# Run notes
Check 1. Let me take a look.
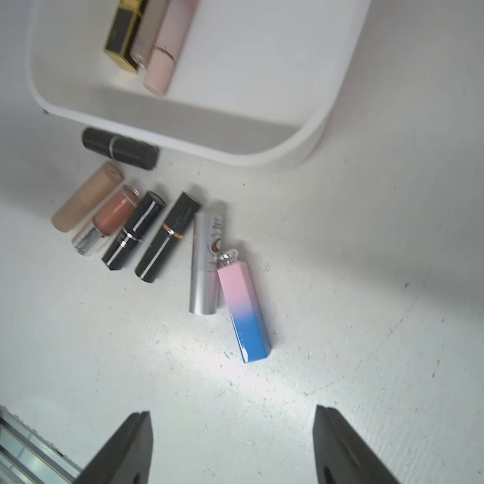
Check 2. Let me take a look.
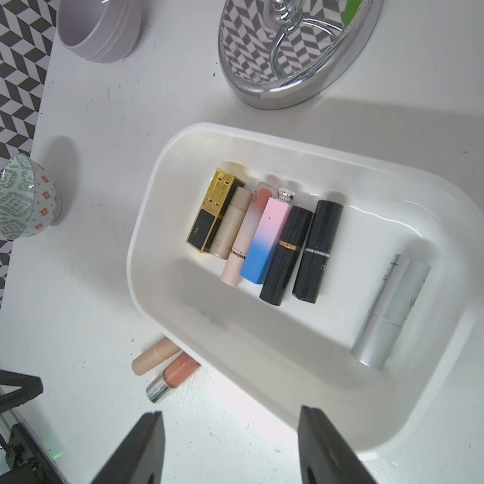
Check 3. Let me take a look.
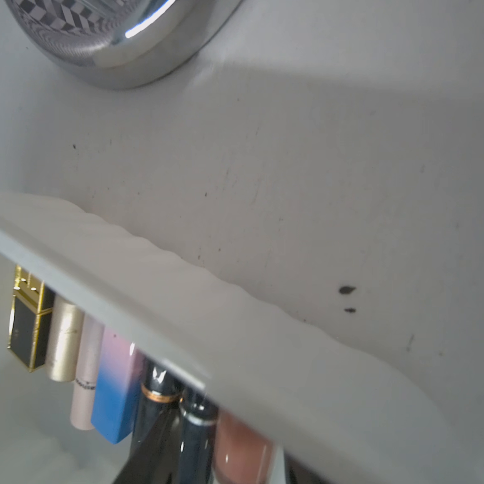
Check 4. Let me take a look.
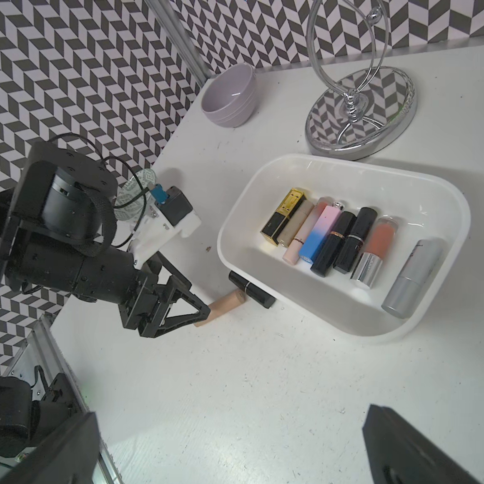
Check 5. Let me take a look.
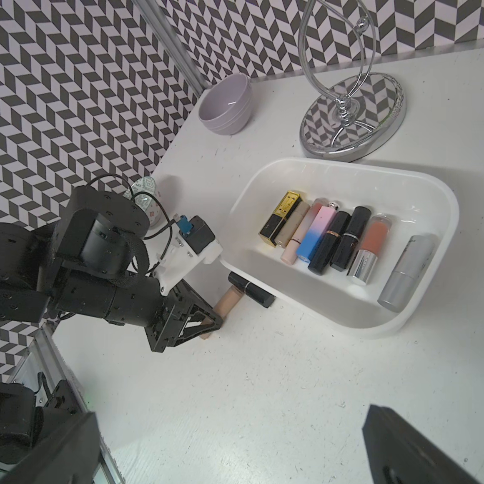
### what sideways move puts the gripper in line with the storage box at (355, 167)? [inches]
Right 6.1 inches.

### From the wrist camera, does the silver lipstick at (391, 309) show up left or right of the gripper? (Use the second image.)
Right.

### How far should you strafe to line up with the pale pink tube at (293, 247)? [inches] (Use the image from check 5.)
Right 4.0 inches.

